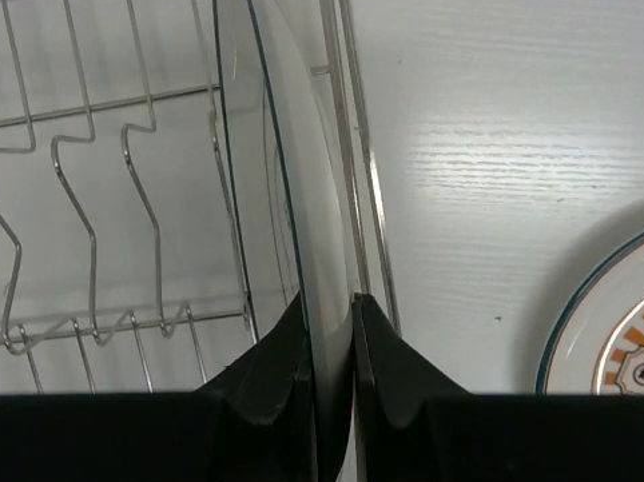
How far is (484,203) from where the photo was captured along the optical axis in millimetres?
263

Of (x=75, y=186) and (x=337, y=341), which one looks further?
(x=75, y=186)

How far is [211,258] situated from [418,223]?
4.36 inches

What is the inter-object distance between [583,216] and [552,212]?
0.61 inches

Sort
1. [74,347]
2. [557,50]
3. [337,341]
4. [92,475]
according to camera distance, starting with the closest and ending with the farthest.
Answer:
1. [92,475]
2. [337,341]
3. [557,50]
4. [74,347]

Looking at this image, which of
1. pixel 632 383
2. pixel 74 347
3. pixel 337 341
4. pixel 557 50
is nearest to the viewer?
pixel 337 341

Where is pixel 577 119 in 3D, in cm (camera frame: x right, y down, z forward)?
(12.5, -5.9, 25.0)

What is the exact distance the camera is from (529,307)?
0.887 ft

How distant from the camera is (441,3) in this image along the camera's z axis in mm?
246

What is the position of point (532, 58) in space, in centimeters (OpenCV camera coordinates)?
(10.1, -8.8, 24.6)

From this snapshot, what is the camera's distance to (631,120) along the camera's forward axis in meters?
0.247

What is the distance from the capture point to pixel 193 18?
0.260 meters

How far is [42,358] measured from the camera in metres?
0.307

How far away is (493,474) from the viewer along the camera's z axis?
0.102 ft

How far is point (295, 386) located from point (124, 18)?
24.5 cm

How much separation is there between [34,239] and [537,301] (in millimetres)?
273

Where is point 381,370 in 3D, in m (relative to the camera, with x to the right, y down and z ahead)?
(0.010, 0.022, 0.088)

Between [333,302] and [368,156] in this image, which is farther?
[368,156]

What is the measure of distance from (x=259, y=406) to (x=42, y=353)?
283mm

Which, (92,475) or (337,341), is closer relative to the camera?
(92,475)

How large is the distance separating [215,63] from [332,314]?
19.5 cm

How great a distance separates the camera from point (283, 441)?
0.065 meters

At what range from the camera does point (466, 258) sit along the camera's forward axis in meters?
0.269
